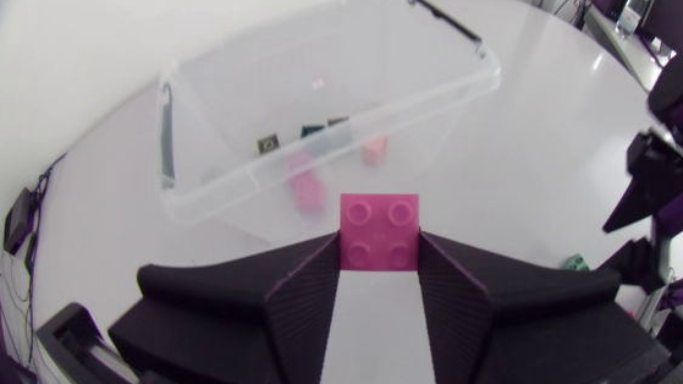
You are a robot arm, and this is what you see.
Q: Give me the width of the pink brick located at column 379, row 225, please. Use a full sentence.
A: The true width of the pink brick located at column 379, row 225 is 1.2 in.
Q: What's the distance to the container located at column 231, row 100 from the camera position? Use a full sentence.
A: The camera sees the container located at column 231, row 100 at a depth of 11.1 in.
